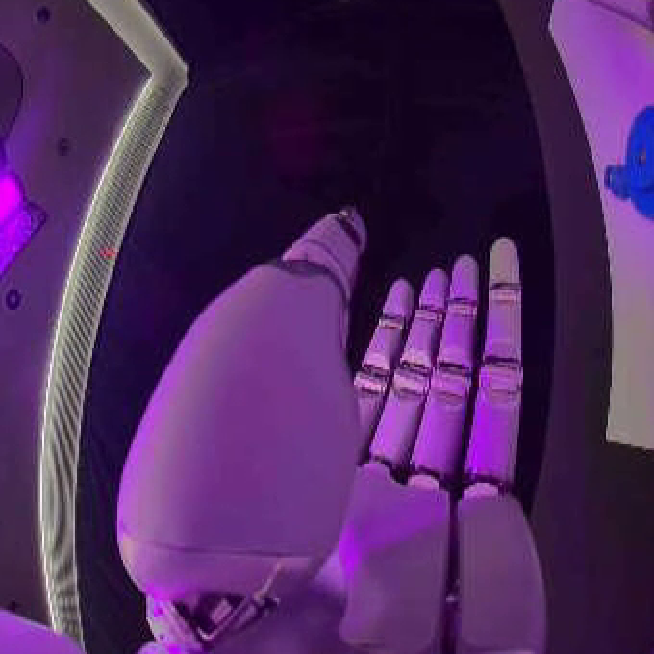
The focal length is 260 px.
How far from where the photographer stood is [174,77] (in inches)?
47.35

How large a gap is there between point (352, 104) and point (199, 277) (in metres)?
0.702

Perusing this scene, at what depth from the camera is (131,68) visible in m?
0.979

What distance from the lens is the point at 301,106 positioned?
0.832 metres

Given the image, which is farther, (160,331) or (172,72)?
(172,72)

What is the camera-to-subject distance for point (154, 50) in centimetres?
105.9

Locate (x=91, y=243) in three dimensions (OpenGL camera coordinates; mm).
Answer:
(-1153, 317, -932)

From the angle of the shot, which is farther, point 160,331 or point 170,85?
point 170,85

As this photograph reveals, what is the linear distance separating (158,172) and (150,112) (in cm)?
41.9

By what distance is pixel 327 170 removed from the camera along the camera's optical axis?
0.730 meters

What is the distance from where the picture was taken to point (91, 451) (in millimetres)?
850

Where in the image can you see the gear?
(651,162)

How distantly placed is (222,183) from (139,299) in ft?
1.688

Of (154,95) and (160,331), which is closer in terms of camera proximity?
(160,331)

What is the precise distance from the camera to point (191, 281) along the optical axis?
82.6 cm

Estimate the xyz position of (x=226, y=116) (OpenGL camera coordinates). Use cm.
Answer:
(-45.6, 77.1, -98.7)

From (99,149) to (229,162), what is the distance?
0.852m

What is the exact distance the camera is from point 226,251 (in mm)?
801
